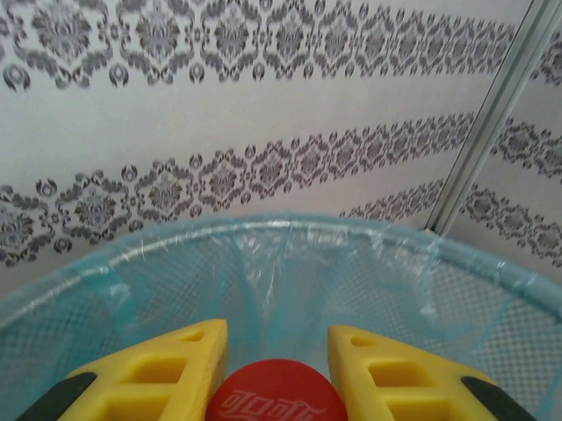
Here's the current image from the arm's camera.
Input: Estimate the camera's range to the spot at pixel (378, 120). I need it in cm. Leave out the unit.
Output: 45.0
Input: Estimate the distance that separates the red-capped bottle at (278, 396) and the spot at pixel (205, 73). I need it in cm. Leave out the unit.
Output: 26.4
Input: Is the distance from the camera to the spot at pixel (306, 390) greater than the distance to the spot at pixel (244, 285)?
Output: no
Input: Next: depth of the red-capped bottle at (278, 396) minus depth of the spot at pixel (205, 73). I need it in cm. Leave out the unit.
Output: -20.9
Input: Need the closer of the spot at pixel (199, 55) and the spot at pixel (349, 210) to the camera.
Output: spot at pixel (199, 55)
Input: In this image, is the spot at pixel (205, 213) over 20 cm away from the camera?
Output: yes
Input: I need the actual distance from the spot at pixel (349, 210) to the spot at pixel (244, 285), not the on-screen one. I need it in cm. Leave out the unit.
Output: 38.3
